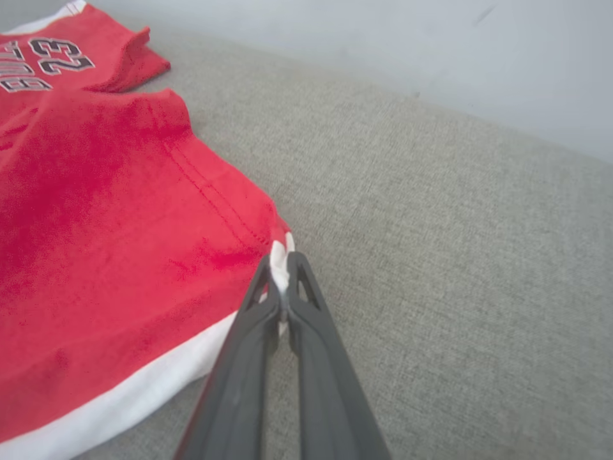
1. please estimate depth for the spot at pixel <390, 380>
Approximately 11.0 cm.
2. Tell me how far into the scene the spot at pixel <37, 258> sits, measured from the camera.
Approximately 12.5 cm.
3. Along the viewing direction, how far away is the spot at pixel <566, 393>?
Approximately 11.0 cm.
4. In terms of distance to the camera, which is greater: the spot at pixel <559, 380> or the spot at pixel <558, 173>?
The spot at pixel <558, 173>.
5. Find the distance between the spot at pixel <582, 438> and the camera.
Approximately 10.2 cm.
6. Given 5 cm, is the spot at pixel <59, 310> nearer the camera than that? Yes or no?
No.
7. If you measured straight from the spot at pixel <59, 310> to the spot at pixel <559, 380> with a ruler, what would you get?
Approximately 19.3 cm.
